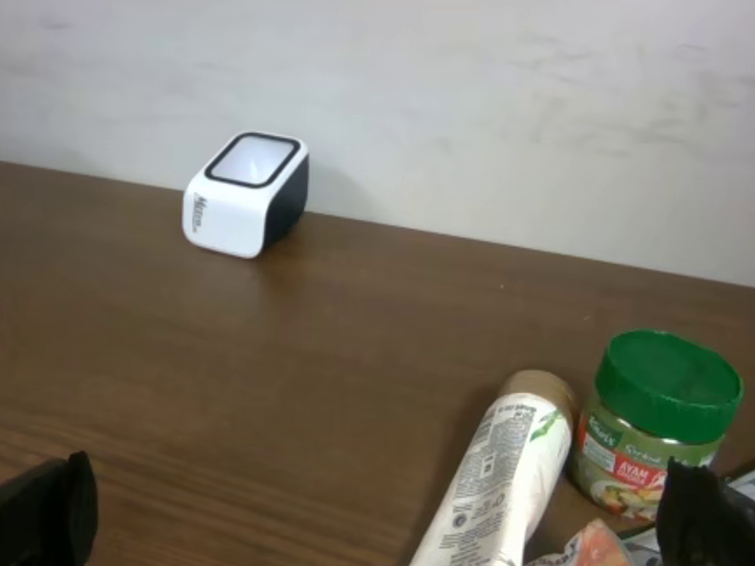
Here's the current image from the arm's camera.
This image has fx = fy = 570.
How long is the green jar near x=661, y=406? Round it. 10 cm
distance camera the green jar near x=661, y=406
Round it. 27 cm
